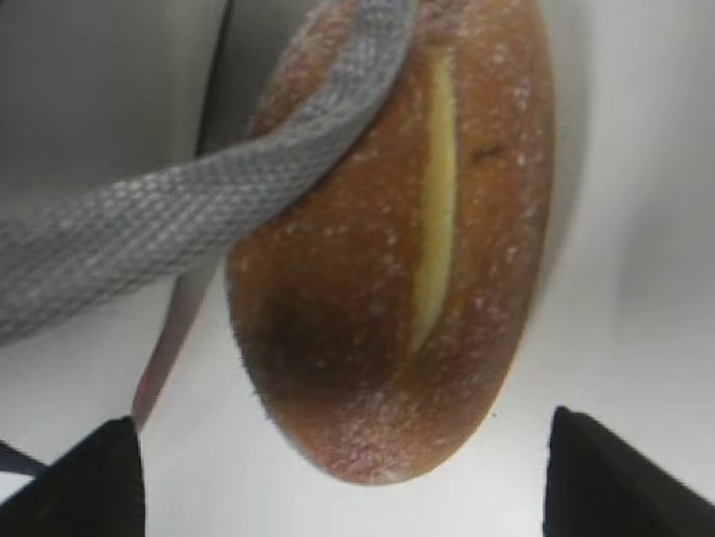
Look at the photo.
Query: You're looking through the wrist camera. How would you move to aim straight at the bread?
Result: Go 1cm right and 2cm up.
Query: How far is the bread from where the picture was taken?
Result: About 13cm.
